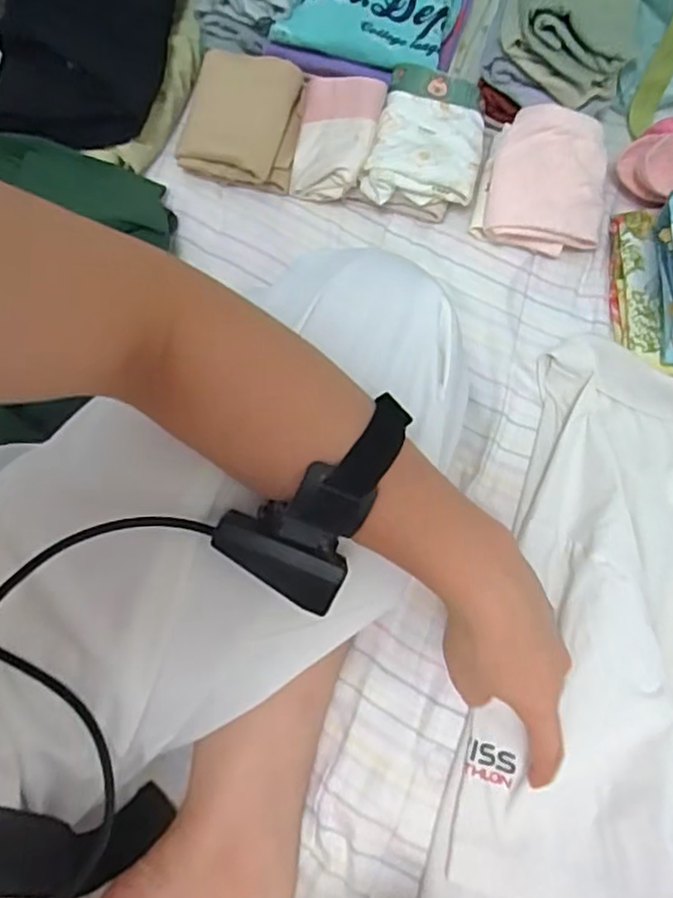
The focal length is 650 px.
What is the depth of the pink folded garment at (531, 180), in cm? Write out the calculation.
Endpoints: (548, 103), (549, 257)
True size ~ 12.3 cm
Size in the image = sqrt((549 - 548)**2 + (257 - 103)**2) = 154 px
Depth = focal length * true size / size in the image = 650 * 12.3 / 154 = 51.9 cm
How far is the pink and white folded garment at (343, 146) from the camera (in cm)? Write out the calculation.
Endpoints: (348, 76), (326, 202)
True size ~ 10.6 cm
Size in the image = sqrt((348 - 326)**2 + (202 - 76)**2) = 128 px
Depth = focal length * true size / size in the image = 650 * 10.6 / 128 = 53.8 cm
